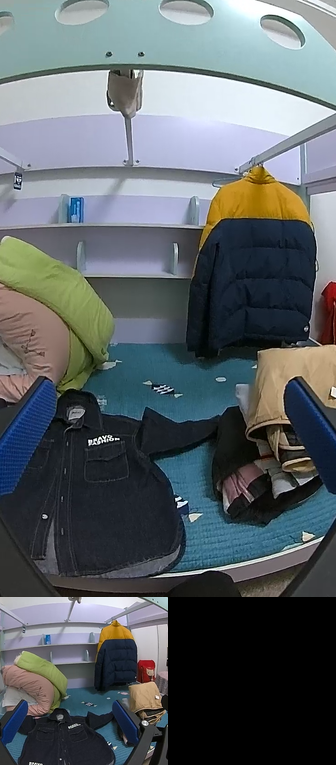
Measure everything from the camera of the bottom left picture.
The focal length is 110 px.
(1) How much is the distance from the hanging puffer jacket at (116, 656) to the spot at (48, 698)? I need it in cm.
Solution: 84.7 cm
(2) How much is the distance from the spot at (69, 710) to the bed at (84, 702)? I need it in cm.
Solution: 19.6 cm
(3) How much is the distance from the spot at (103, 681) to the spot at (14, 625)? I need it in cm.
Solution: 134.5 cm
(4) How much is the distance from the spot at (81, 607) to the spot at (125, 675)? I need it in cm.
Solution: 103.9 cm
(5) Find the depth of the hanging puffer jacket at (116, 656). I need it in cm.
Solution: 114.2 cm
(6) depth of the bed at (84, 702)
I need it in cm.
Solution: 110.0 cm
